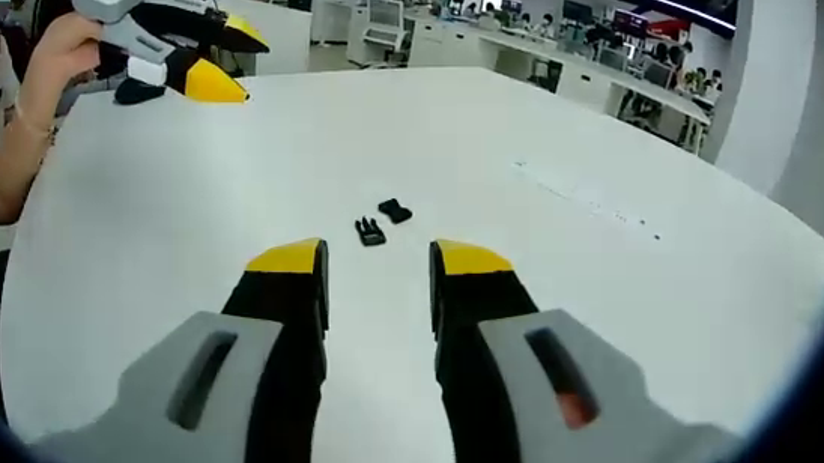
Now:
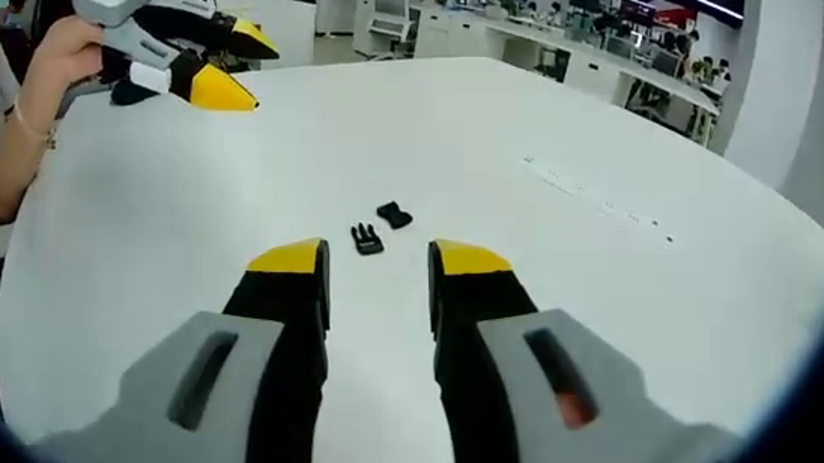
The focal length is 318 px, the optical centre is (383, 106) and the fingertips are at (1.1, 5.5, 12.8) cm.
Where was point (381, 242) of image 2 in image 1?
[383, 235]
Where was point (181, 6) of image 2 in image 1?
[174, 3]
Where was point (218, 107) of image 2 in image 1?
[211, 99]
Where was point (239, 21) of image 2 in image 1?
[231, 17]
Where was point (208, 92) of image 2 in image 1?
[201, 84]
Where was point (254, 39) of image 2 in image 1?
[246, 35]
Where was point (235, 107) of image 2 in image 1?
[226, 99]
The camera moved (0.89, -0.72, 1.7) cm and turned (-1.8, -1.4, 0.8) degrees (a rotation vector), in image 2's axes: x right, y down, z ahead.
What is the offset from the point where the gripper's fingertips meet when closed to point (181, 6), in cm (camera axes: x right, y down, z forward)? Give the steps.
Match in image 1: (174, 3)
Lens distortion: too large to triangulate
Depth by eye ≈ 22.2 cm
Right of the camera ≈ -17.2 cm
Down from the camera ≈ -8.6 cm
Offset = (right, down, depth) − fingertips = (-17.2, -8.6, 22.2) − (1.1, 5.5, 12.8) = (-18.3, -14.1, 9.4) cm
Would closing now pinch that exact spot? no
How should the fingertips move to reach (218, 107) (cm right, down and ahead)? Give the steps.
Match in image 1: (211, 99)
Lens distortion: too large to triangulate
Depth by eye ≈ 20.9 cm
Right of the camera ≈ -11.9 cm
Down from the camera ≈ 0.0 cm
Offset = (right, down, depth) − fingertips = (-11.9, 0.0, 20.9) − (1.1, 5.5, 12.8) = (-13.0, -5.5, 8.1) cm
Would closing now pinch that exact spot? no
